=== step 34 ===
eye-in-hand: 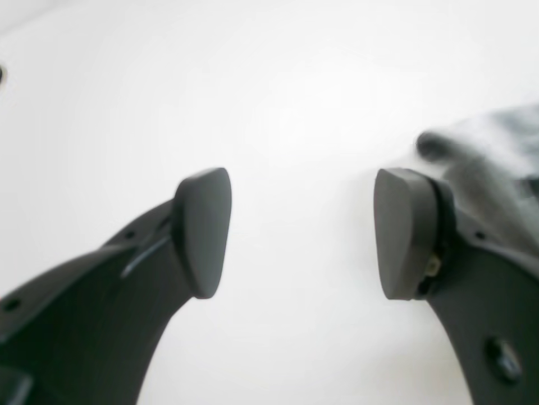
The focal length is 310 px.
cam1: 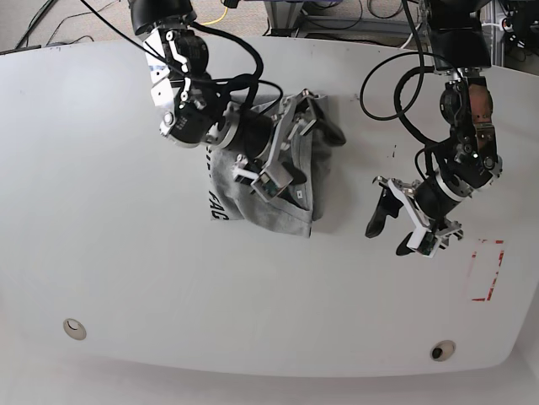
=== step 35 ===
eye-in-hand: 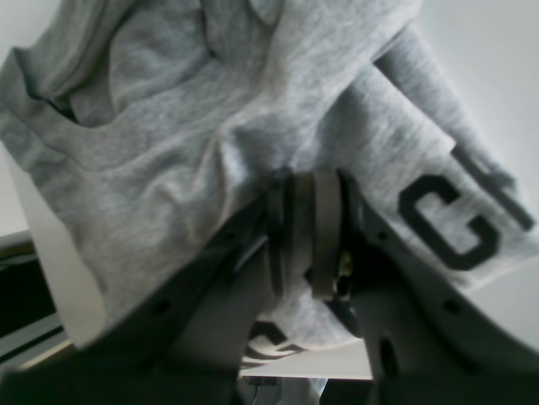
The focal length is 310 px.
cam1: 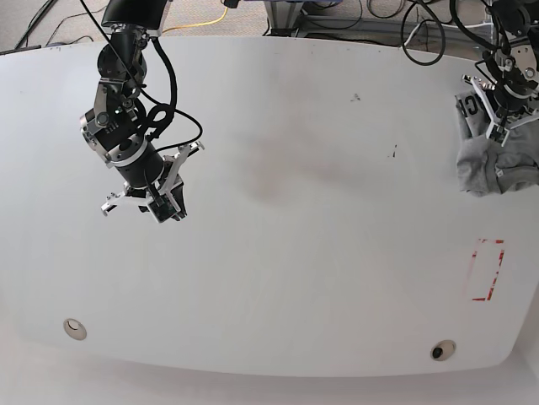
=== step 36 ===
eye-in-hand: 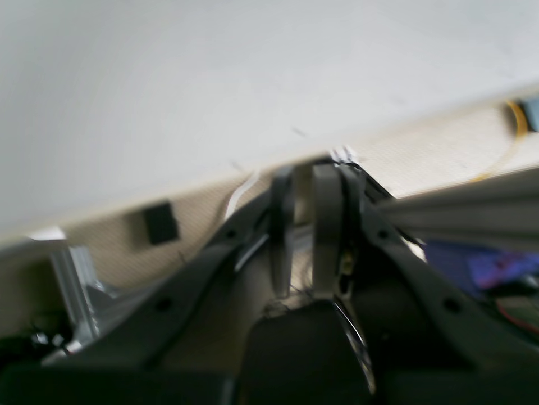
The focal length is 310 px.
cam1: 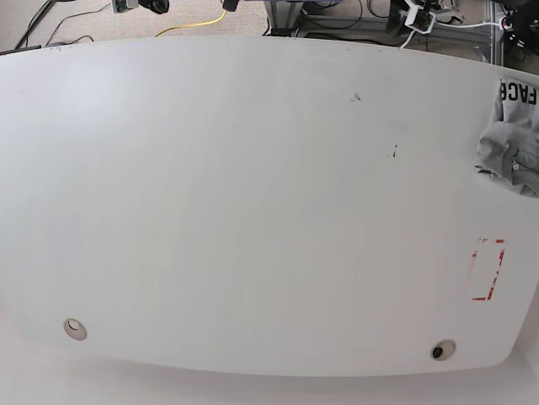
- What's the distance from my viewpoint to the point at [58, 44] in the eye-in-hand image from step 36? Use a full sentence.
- The camera is separated from the point at [58, 44] in the eye-in-hand image from step 36 by 182 mm.
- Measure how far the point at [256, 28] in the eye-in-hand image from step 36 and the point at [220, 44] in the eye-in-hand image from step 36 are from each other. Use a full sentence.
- The distance separating the point at [256, 28] in the eye-in-hand image from step 36 and the point at [220, 44] in the eye-in-hand image from step 36 is roughly 21 mm.
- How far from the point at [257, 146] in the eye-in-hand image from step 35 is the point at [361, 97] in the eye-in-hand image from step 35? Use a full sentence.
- Measured in 3D, the distance from the point at [361, 97] in the eye-in-hand image from step 35 to the point at [257, 146] in the eye-in-hand image from step 35 is 43 mm.
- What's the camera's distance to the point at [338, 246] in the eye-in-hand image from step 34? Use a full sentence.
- The z-distance from the camera to the point at [338, 246] in the eye-in-hand image from step 34 is 240 mm.
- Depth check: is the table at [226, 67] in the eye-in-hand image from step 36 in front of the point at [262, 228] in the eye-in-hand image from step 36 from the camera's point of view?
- No
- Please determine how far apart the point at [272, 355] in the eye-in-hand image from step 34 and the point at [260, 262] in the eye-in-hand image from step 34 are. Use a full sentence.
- The vector from the point at [272, 355] in the eye-in-hand image from step 34 to the point at [260, 262] in the eye-in-hand image from step 34 has a length of 69 mm.
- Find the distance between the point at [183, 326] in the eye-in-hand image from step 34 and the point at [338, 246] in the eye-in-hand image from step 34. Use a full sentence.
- The distance from the point at [183, 326] in the eye-in-hand image from step 34 to the point at [338, 246] in the eye-in-hand image from step 34 is 133 mm.
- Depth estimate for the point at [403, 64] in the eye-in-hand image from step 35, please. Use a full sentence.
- The range from the camera to the point at [403, 64] in the eye-in-hand image from step 35 is 114 mm.
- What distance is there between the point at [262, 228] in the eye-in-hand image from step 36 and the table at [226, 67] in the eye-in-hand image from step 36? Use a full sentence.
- The segment joining the point at [262, 228] in the eye-in-hand image from step 36 and the table at [226, 67] in the eye-in-hand image from step 36 has a length of 112 mm.
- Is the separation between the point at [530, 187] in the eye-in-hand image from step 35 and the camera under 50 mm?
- No
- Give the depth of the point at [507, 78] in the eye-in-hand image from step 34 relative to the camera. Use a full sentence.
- Looking through the camera, the point at [507, 78] in the eye-in-hand image from step 34 is about 264 mm away.
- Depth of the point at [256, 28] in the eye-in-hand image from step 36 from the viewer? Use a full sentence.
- The camera is separated from the point at [256, 28] in the eye-in-hand image from step 36 by 167 mm.
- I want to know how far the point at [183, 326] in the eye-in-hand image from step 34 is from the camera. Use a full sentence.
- In camera coordinates, the point at [183, 326] in the eye-in-hand image from step 34 has a depth of 241 mm.
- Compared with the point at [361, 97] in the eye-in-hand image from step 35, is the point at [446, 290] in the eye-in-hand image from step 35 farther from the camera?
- No
